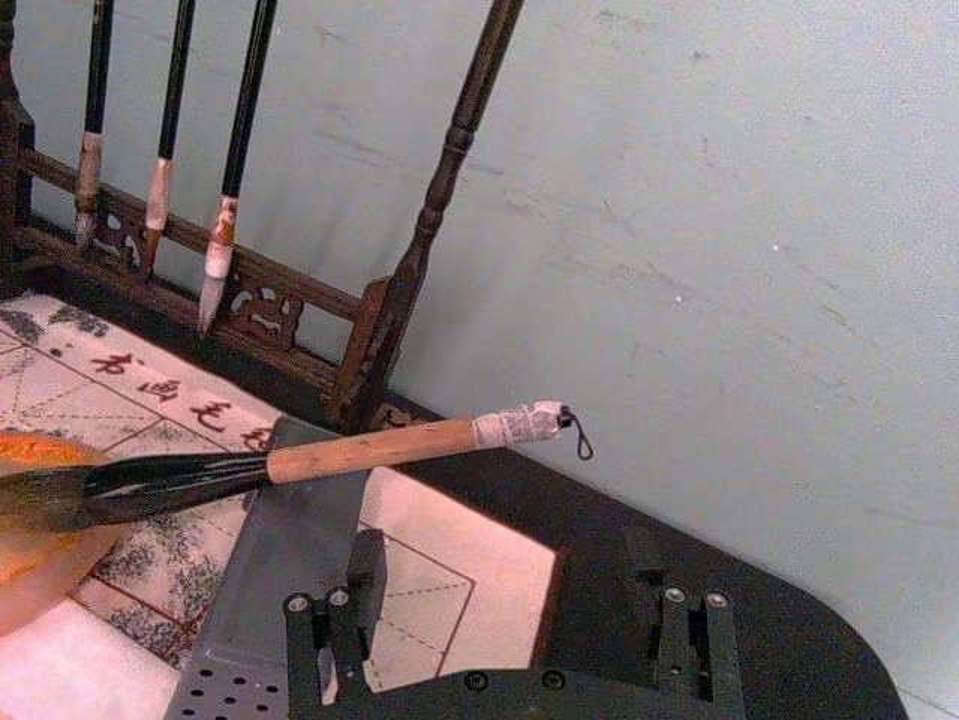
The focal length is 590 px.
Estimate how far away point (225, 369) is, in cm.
39.6
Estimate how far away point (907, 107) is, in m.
0.31
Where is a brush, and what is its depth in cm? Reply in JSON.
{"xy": [221, 239], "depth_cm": 30.2}
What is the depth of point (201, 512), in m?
0.29
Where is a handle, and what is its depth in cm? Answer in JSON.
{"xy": [528, 423], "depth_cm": 21.6}
